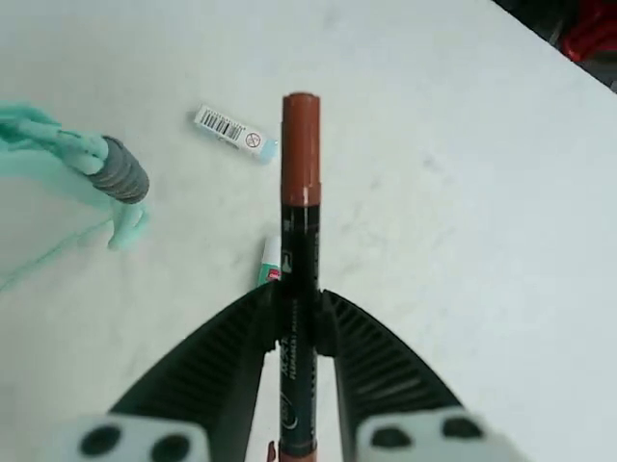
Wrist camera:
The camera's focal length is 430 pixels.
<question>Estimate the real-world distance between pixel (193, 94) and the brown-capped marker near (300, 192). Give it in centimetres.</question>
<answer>22.2 cm.</answer>
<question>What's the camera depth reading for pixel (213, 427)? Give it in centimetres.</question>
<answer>8.0 cm.</answer>
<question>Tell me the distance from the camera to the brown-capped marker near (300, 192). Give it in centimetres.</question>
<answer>11.9 cm.</answer>
